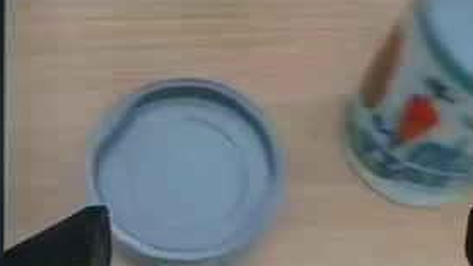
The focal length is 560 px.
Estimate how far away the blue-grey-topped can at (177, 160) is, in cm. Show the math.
Real size ~ 6.4 cm
Edges: (142, 89), (230, 265)
Size in pixels = sqrt((230 - 142)**2 + (265 - 89)**2) = 197 px
Distance = focal length * real size / size in pixels = 560 * 6.4 / 197 = 18.2 cm
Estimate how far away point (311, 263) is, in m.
0.205
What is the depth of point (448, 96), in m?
0.161
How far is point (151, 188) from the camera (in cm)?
17.7
